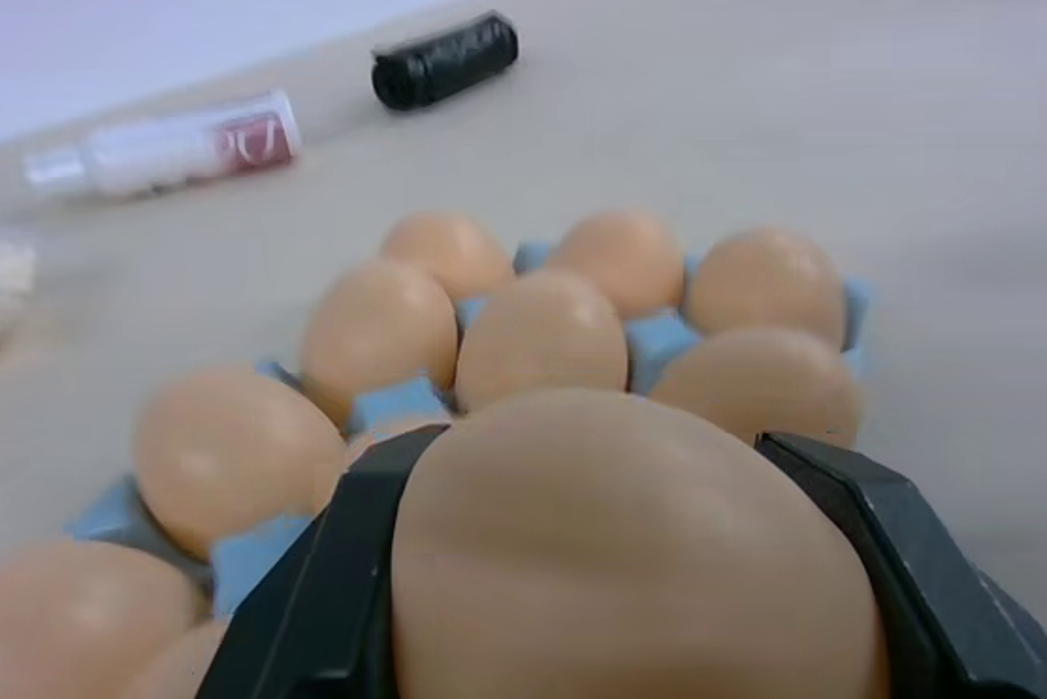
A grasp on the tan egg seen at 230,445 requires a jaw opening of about 3.8 centimetres.
